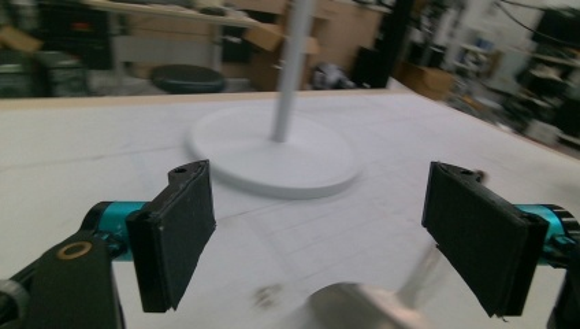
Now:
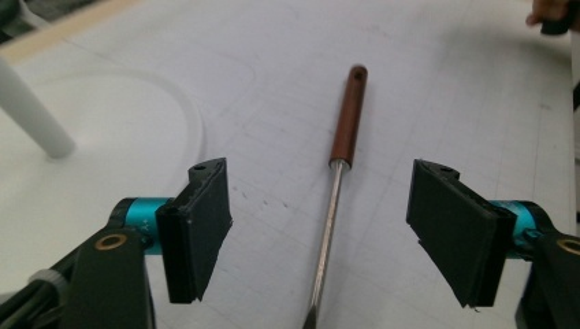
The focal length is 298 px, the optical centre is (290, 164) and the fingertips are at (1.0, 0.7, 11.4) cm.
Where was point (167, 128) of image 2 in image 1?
[340, 153]
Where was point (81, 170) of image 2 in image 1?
[286, 151]
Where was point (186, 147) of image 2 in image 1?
[350, 166]
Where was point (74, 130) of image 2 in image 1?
[286, 134]
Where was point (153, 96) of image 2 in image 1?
[334, 137]
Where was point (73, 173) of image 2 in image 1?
[281, 151]
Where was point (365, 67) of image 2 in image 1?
[485, 171]
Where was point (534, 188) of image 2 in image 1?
out of view
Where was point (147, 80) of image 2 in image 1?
[331, 129]
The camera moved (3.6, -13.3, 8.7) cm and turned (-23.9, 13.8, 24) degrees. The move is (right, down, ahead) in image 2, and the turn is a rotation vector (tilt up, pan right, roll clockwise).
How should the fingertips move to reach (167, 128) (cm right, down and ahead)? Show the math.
Match in image 1: (340, 153)
Lens distortion: small
Without the rotation = (340, 153) rotated by (23.9, -13.8, -24) degrees = (232, 16)
Parallax in y = 16 - 128 = -112 px
Pixels from centre = 16 - 164 = -148 px
Depth = (focal length × move down - pixels from centre × move ahead) / parallax = (298 × (-13.3) - (-148) × 8.7) / (-112) = (-3963.4 - (-1287.6)) / (-112) = -2675.8 / (-112) = 23.9 cm
Right of the camera = (x - centre x) × depth / focal length = (167 - 290) × 23.9 / 298 = -9.9 cm
Down from the camera = (y - centre y) × depth / focal length = (128 - 164) × 23.9 / 298 = -2.9 cm
Offset = (right, down, depth) - fingertips = (-9.9, -2.9, 23.9) - (1.0, 0.7, 11.4) = (-10.9, -3.6, 12.5) cm
Between the fingers? no
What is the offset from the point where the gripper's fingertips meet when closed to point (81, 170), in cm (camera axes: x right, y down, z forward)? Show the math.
Match in image 1: (286, 151)
Lens distortion: small
Without the rotation = (286, 151) rotated by (23.9, -13.8, -24) degrees = (174, 36)
Parallax in y = 36 - 170 = -134 px
Pixels from centre = 36 - 164 = -128 px
Depth = (focal length × move down - pixels from centre × move ahead) / parallax = (298 × (-13.3) - (-128) × 8.7) / (-134) = (-3963.4 - (-1113.6)) / (-134) = -2849.8 / (-134) = 21.3 cm
Right of the camera ≈ -15.1 cm
Down from the camera ≈ 0.4 cm
Offset = (right, down, depth) - fingertips = (-15.1, 0.4, 21.3) - (1.0, 0.7, 11.4) = (-16.1, -0.3, 9.9) cm
Between the fingers? no
